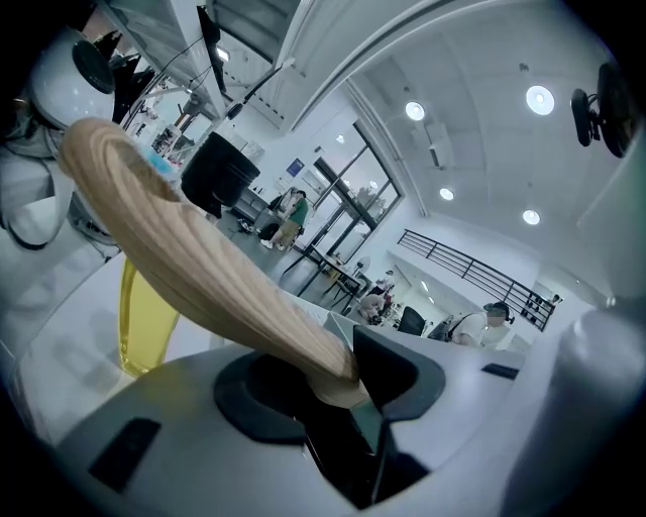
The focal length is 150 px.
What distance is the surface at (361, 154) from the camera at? 4.42 m from the camera.
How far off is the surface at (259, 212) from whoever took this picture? 3.57 m or so.
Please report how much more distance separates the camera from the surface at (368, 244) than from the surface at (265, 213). Depth difference is 2.27 m.
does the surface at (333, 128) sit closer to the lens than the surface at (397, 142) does Yep.
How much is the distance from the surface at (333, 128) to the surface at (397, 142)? ~2.24 m
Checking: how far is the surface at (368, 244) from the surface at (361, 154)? Best guess: 3.21 m.
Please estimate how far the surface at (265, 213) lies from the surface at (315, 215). Around 1.61 m, point to point.
